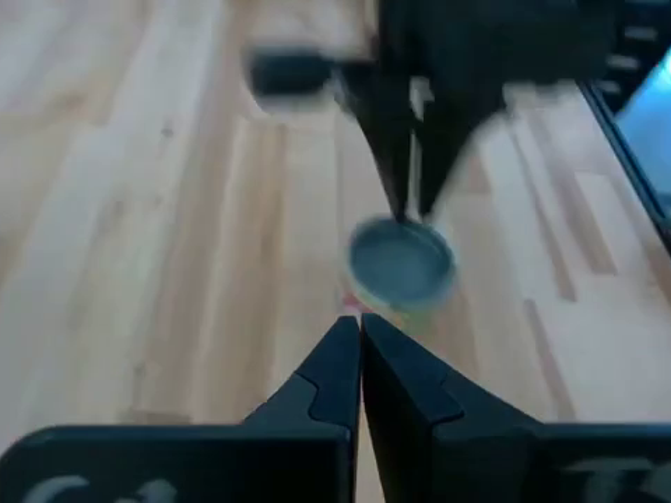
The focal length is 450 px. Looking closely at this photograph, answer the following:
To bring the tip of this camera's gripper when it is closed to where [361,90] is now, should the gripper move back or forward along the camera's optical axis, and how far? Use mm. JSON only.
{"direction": "forward", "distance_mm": 105}

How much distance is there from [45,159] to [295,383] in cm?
36.3

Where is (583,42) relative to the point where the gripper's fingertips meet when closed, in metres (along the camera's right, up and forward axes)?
(0.087, 0.098, 0.062)

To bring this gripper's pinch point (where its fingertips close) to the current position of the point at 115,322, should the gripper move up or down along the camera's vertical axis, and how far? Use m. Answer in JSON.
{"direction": "down", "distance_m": 0.024}

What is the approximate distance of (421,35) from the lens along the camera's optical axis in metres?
0.201

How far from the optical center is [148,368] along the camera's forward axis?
263 millimetres

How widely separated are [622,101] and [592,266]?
522 millimetres

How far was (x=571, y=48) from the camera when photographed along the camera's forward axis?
173mm

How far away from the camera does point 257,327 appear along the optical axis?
28.9cm

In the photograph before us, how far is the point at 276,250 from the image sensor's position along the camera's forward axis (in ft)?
1.070

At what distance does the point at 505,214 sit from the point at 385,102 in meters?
0.206

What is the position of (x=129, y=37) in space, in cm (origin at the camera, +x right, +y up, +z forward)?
(-21.1, 21.9, 45.3)

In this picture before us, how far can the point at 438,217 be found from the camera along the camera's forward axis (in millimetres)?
369

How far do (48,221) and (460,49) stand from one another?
11.42 inches

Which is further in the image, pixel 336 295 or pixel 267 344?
pixel 336 295

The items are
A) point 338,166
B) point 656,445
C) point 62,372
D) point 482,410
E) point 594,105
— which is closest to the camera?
point 656,445

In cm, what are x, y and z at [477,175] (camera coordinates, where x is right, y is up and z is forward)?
(12.5, 6.7, 40.6)

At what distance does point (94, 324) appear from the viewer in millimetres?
273

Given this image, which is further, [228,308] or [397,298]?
[228,308]

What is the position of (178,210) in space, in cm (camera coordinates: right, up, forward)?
(-11.8, 3.1, 33.4)

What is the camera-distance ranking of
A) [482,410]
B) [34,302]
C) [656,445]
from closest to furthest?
[656,445] < [482,410] < [34,302]

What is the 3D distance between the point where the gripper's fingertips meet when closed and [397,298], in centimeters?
15.2

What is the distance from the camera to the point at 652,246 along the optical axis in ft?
1.264

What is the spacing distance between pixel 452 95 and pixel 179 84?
0.301 meters

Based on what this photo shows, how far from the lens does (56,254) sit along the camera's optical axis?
0.297m

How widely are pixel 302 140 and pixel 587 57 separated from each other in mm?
255

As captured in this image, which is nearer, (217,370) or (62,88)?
(217,370)
